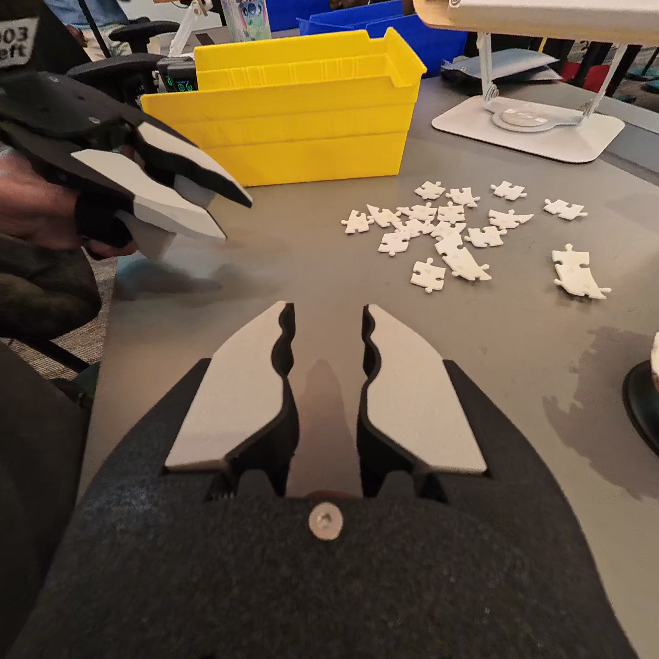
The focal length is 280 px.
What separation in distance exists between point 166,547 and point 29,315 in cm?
29.9

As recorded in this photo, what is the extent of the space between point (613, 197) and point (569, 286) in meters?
0.170

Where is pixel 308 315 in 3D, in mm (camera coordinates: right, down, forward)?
(-18, -11, 231)

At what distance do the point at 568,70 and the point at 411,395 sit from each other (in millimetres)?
2908

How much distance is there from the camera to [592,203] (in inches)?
11.61

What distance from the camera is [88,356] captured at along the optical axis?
1.034 metres

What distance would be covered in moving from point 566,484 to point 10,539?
0.932 ft

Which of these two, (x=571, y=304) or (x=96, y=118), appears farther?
(x=571, y=304)

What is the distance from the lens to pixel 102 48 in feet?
3.742

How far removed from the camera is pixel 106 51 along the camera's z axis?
1.153 metres

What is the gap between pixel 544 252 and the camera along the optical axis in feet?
0.841

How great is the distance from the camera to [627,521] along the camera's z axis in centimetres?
14.0

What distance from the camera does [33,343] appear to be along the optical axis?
54.2 centimetres

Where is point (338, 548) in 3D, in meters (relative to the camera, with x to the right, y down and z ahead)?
(0.002, 0.036, 0.046)

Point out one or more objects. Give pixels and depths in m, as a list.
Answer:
- yellow bin [285,117]: 0.294 m

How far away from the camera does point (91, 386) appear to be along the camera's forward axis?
0.964 feet

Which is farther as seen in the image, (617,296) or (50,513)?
(617,296)

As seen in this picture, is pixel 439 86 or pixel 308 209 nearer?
pixel 308 209
